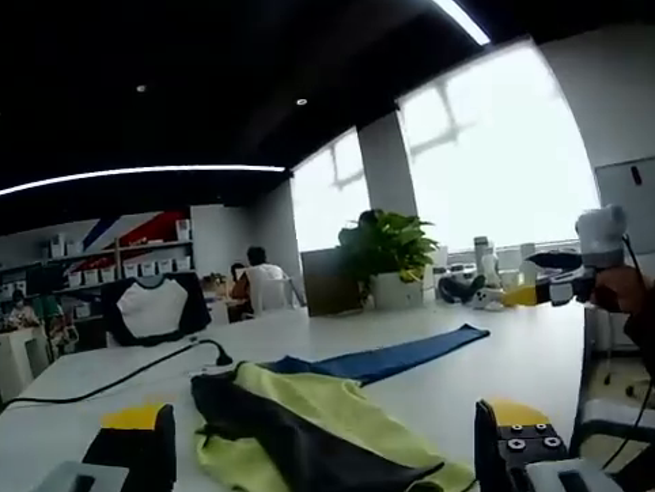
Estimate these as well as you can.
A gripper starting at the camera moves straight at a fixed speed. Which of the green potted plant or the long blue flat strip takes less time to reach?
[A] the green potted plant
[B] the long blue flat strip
[B]
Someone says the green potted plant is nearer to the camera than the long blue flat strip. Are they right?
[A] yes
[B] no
[B]
